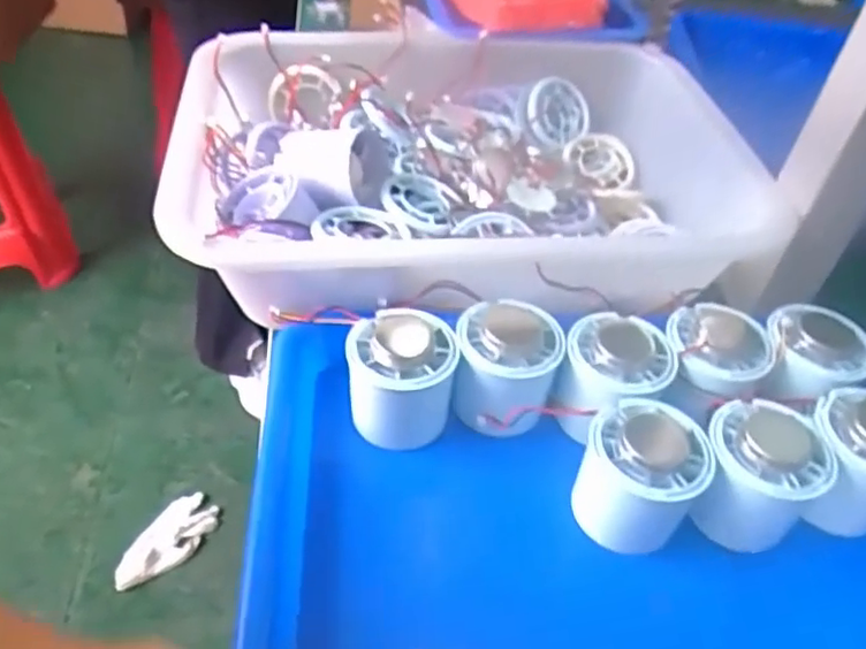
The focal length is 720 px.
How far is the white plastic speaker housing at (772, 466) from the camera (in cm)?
34.3
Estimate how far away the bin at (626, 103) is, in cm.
48.8
